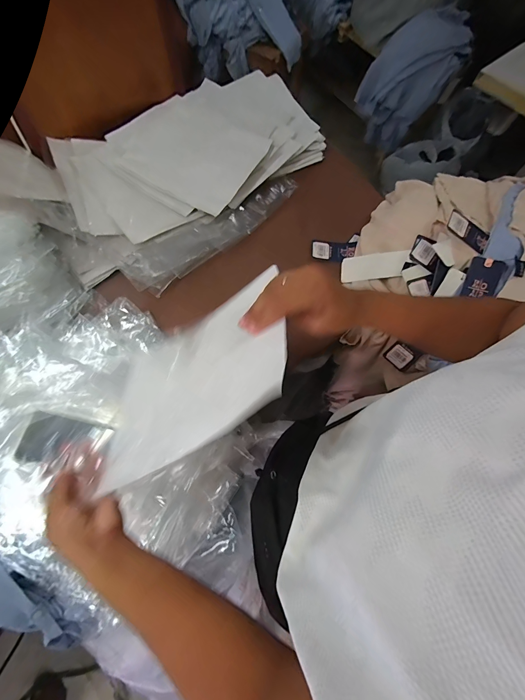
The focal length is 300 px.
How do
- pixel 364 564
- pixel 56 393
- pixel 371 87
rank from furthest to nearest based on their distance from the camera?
1. pixel 371 87
2. pixel 56 393
3. pixel 364 564

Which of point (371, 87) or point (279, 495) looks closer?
point (279, 495)

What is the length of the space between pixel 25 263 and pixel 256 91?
64.1 centimetres

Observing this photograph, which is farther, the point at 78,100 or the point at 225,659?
the point at 78,100

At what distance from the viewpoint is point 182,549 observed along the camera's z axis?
1.473 ft

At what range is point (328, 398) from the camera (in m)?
0.799

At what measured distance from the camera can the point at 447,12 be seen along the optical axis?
1.238 metres

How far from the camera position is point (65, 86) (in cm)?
60.2

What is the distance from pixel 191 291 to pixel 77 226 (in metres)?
0.224

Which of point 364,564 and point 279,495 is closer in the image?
point 364,564

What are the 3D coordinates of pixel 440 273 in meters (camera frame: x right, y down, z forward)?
(0.298, -0.128, 0.506)

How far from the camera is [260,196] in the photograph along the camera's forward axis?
2.053 feet

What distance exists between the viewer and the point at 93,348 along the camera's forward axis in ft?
1.550

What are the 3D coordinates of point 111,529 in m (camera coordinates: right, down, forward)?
(-0.157, 0.187, 0.315)

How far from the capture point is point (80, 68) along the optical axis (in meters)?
0.605

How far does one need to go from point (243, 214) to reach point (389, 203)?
31.2 centimetres

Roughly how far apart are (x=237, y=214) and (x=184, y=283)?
0.175m

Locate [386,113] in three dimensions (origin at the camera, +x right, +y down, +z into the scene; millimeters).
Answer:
(576, -1098, 1403)

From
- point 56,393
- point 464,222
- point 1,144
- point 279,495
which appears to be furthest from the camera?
point 1,144

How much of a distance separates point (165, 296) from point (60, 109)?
0.428m

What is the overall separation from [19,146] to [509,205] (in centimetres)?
97.1

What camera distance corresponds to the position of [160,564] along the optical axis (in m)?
0.315

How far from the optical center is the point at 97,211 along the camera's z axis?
58.4 cm
